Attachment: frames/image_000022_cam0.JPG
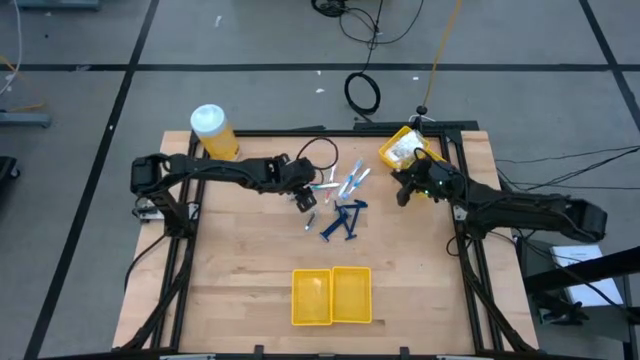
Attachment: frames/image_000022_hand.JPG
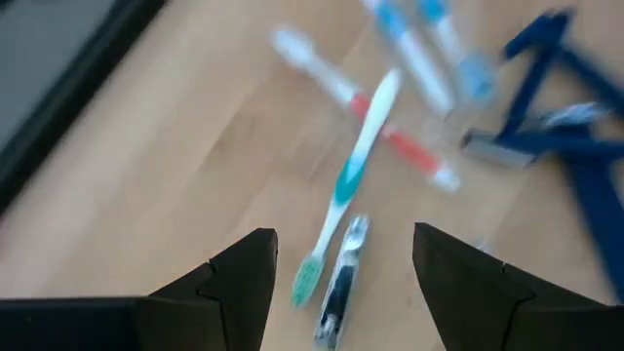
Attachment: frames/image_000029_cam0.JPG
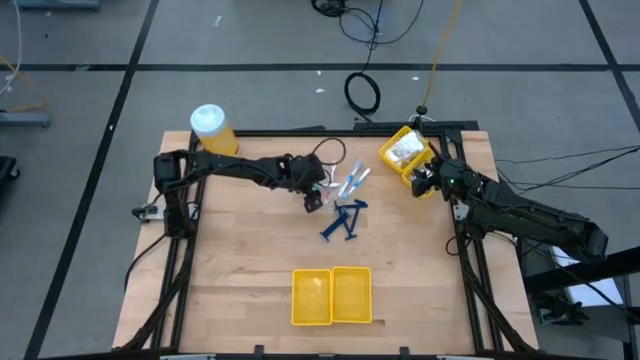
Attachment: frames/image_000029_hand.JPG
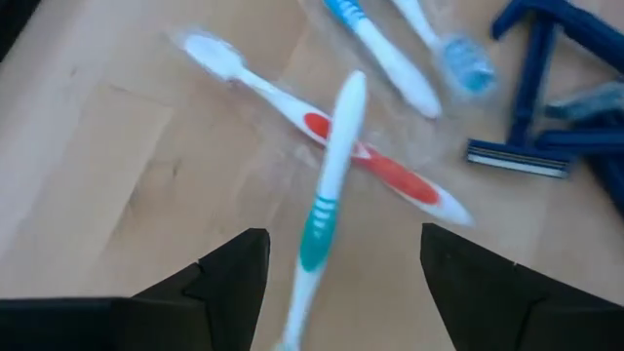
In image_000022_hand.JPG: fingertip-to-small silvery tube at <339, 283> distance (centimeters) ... 8.6
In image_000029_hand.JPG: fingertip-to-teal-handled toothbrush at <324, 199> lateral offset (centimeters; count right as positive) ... -0.6
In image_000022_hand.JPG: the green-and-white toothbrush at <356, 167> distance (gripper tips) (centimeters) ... 8.9
